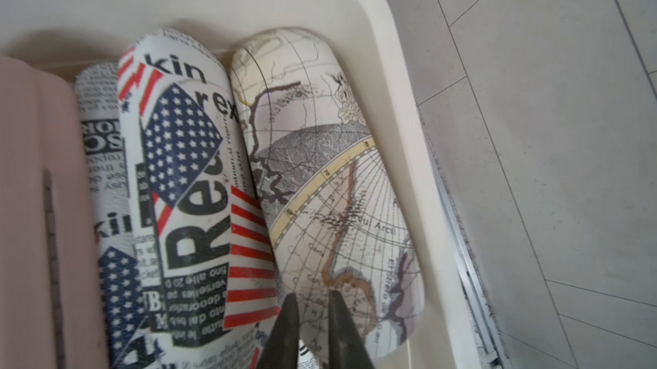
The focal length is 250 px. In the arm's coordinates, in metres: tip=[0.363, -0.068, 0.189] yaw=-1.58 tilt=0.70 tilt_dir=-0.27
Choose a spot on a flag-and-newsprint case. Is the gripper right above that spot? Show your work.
Flag-and-newsprint case: at (183, 177)
Going straight down, the gripper lands at: (311, 303)
Error right in the picture ≈ -0.049 m
Error up in the picture ≈ 0.044 m
Picture right, in the arm's axes = (cos(yaw), sin(yaw)) = (cos(-1.58), sin(-1.58)) = (-0.009, -1.000)
Picture up, in the arm's axes = (-sin(yaw), cos(yaw)) = (1.000, -0.009)
Move = error right × picture right + error up × picture up = -0.049 × (-0.009, -1.000) + 0.044 × (1.000, -0.009) = (0.044, 0.049) m
Goal = tip + move = (0.363, -0.068) + (0.044, 0.049) = (0.407, -0.019) m
Distance to move = √(0.044² + 0.049²) = 0.066 m
Lined up (within 0.02 m)? 0.066 ≥ 0.02, so no
